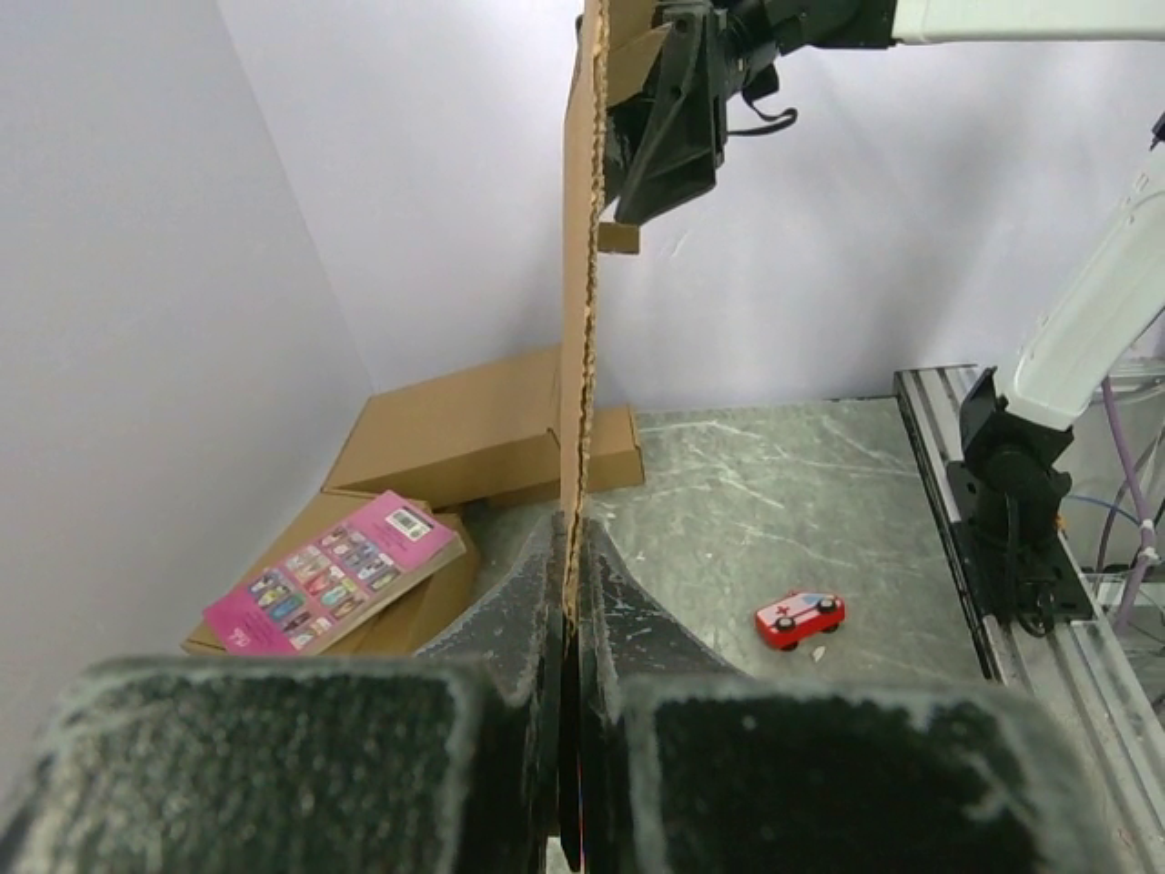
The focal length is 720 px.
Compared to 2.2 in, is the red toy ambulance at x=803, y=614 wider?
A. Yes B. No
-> B.
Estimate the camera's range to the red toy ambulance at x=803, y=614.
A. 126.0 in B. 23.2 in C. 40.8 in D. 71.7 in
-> B.
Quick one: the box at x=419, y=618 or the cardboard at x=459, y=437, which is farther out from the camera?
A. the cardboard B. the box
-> A.
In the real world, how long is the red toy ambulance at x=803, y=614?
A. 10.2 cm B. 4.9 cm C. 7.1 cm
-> C.
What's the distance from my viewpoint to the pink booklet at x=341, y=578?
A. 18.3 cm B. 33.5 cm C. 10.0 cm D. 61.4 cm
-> D.
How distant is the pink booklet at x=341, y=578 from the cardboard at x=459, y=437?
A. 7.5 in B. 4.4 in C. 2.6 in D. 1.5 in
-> A.
